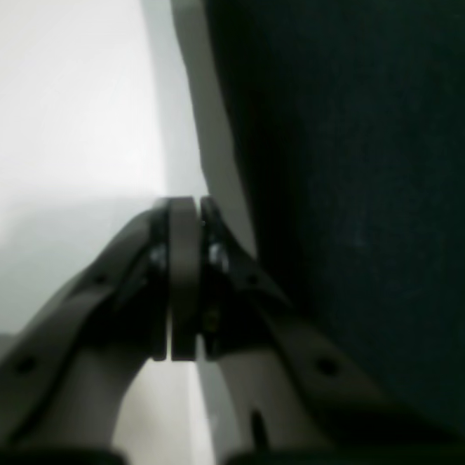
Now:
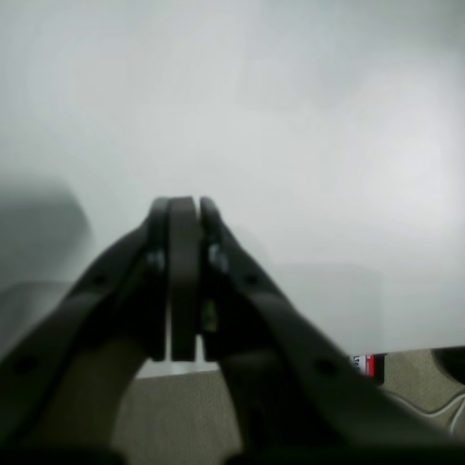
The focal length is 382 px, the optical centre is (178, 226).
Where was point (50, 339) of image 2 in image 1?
on the gripper
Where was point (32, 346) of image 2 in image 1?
on the gripper
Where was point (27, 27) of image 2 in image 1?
out of view
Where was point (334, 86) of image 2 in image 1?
out of view
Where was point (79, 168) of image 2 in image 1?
out of view
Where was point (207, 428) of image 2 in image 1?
out of view
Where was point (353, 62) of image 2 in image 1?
out of view
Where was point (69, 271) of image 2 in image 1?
out of view
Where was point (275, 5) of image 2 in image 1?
out of view
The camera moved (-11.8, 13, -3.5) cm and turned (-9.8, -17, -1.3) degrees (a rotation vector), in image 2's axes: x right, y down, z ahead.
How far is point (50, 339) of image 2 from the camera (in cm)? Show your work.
Match in image 1: it moves with the camera, so can't triangulate
Depth ≈ 6.9 cm
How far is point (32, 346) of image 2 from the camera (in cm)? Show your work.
Match in image 1: it moves with the camera, so can't triangulate
Depth ≈ 6.7 cm
